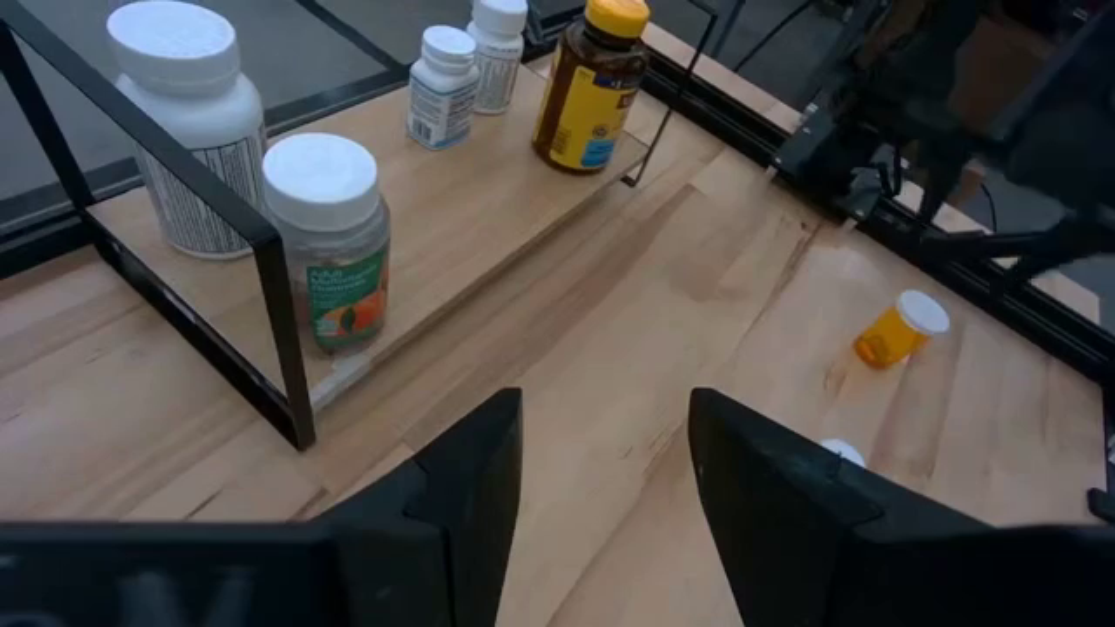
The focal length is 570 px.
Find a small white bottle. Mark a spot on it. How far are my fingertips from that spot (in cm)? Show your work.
Where the fingertips would meet: pixel (613, 417), depth: about 11.0 cm
Small white bottle: pixel (443, 72), depth: about 41.8 cm
Ahead = object depth - fingertip depth = 41.8 - 11.0 = 30.8 cm
Right of the fingertips: about -9.7 cm
Down from the fingertips: about -20.3 cm
Total distance = sqrt(ahead^2 + right^2 + down^2) = sqrt(30.8^2 + (-9.7)^2 + (-20.3)^2) = 38.1 cm
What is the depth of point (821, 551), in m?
0.064
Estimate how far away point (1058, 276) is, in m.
0.704
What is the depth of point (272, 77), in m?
1.824
